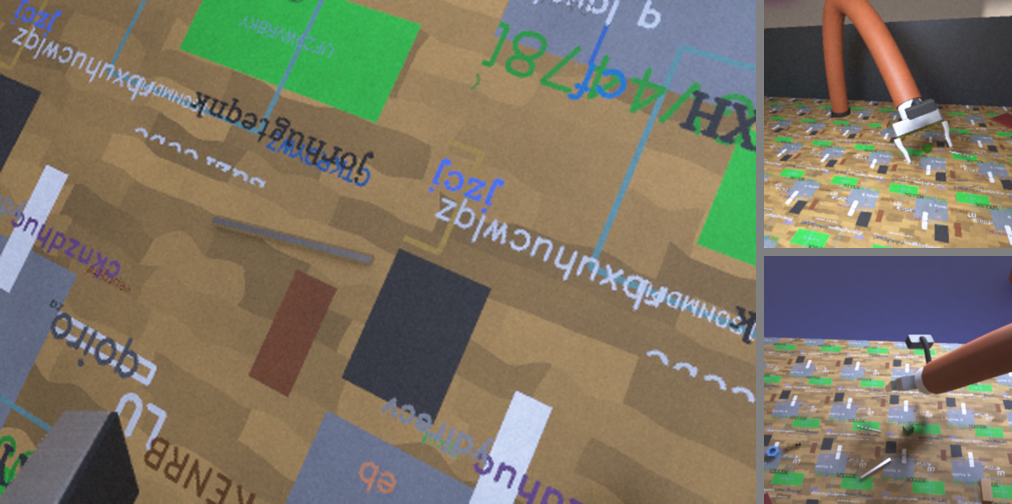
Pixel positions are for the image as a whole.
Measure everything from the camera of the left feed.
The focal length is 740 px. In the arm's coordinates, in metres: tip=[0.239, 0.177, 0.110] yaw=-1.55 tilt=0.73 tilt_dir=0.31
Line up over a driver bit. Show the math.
Driver bit: pixel (294, 240)
Where the gripper would land if lowered vertically: (517, 424)
Gap right in the picture ≈ -0.057 m
Gap up in the picture ≈ 0.045 m
Picture right, in the arm's axes = (cos(yaw), sin(yaw)) = (cos(-1.55), sin(-1.55)) = (0.021, -1.000)
Picture up, in the arm's axes = (-sin(yaw), cos(yaw)) = (1.000, 0.021)
Move = gap right × picture right + gap up × picture up = -0.057 × (0.021, -1.000) + 0.045 × (1.000, 0.021) = (0.044, 0.058) m
New position = tip + move = (0.239, 0.177) + (0.044, 0.058) = (0.283, 0.235) m
Distance to move = √(0.044² + 0.058²) = 0.073 m
Lined up to begin with (within 0.02 m)? 0.073 ≥ 0.02, so no
